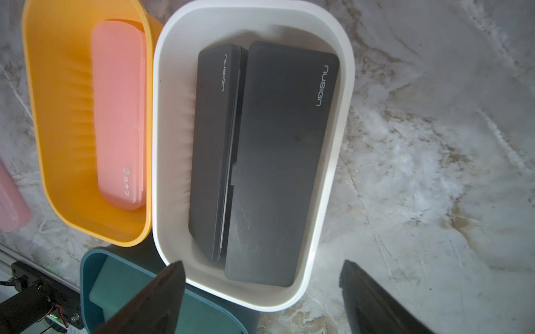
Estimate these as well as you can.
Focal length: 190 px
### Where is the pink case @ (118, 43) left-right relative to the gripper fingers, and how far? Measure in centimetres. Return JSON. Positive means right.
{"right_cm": -17.0}

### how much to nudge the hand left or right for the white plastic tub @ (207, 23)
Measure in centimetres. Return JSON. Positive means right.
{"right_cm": -5.0}

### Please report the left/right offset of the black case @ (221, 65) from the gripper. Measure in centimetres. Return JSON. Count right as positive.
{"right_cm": -3.7}

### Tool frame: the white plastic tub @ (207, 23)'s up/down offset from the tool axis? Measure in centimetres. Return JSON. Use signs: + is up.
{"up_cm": 11.8}

